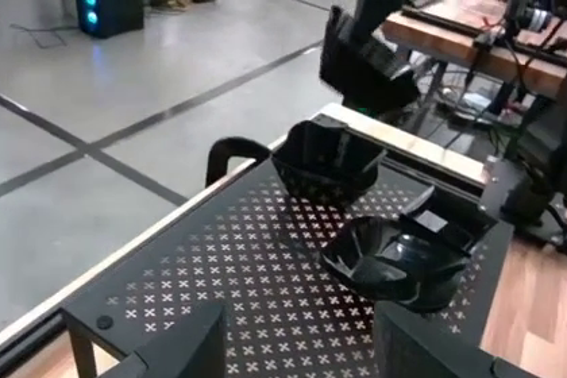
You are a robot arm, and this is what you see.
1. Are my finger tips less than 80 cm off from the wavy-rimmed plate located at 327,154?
Yes.
